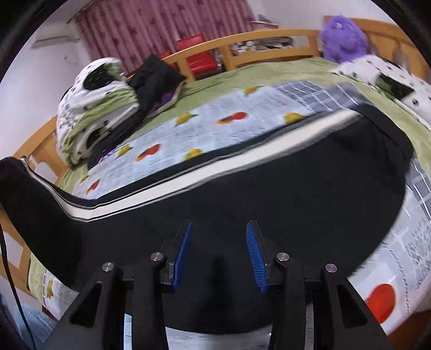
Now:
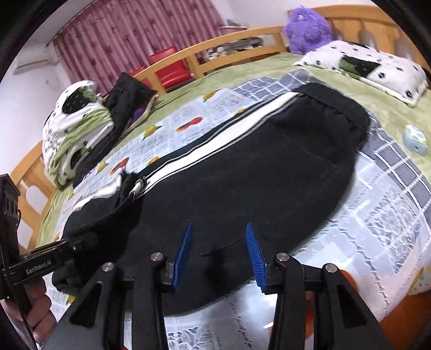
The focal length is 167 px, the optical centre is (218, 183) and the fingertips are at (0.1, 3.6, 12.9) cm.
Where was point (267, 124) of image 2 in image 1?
[328, 138]
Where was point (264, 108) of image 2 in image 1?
[324, 121]
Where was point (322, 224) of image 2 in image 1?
[378, 245]
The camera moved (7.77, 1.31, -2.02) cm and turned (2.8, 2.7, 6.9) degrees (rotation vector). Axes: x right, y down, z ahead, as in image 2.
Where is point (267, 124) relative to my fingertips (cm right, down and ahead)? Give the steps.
Same point in image 1: (328, 138)
Lens distortion: too large to triangulate
Estimated depth ≈ 24.6 cm
Right of the camera ≈ 7.7 cm
Down from the camera ≈ -9.5 cm
Offset = (right, down, depth) - fingertips = (7.7, -9.5, 24.6) - (0.1, 3.6, 12.9) = (7.6, -13.1, 11.7) cm
Between the fingers? no
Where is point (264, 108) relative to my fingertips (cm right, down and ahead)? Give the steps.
Same point in image 1: (324, 121)
Lens distortion: too large to triangulate
Estimated depth ≈ 26.1 cm
Right of the camera ≈ 7.8 cm
Down from the camera ≈ -13.0 cm
Offset = (right, down, depth) - fingertips = (7.8, -13.0, 26.1) - (0.1, 3.6, 12.9) = (7.7, -16.6, 13.2) cm
Between the fingers? no
